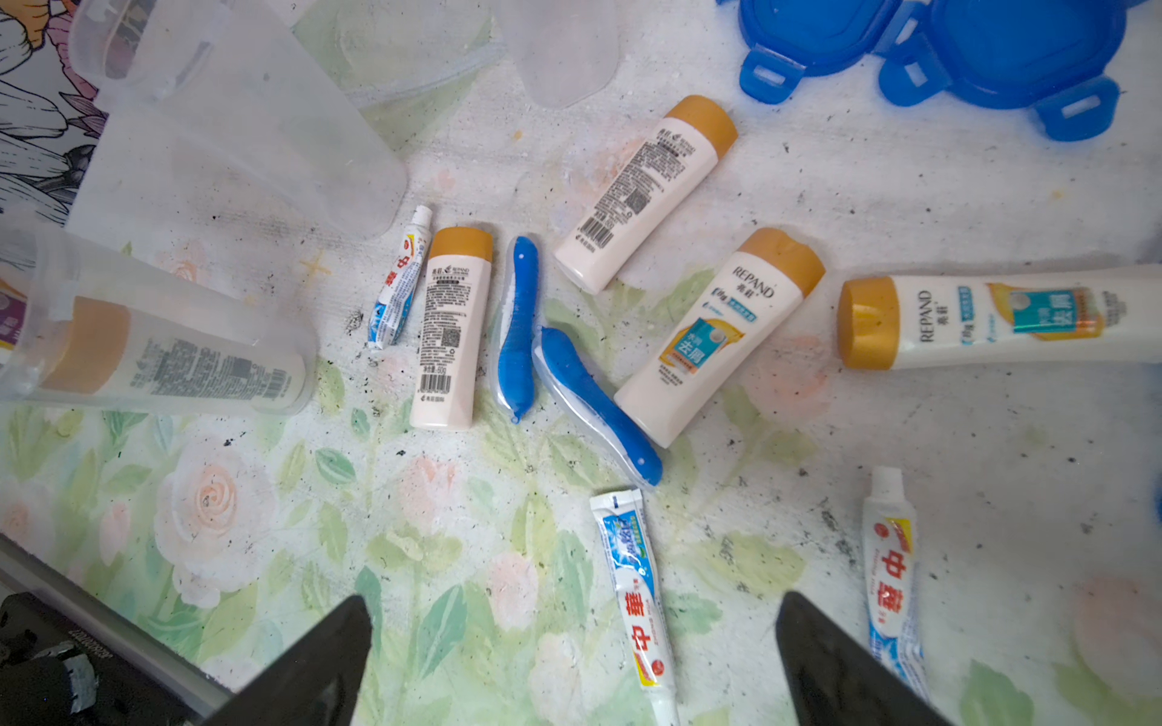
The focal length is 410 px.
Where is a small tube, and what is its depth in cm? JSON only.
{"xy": [457, 265], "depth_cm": 25.0}
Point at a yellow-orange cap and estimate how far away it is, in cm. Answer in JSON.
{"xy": [696, 109], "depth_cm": 22.9}
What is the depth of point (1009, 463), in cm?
19.0
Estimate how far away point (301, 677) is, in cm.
7.1
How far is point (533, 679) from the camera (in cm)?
22.6
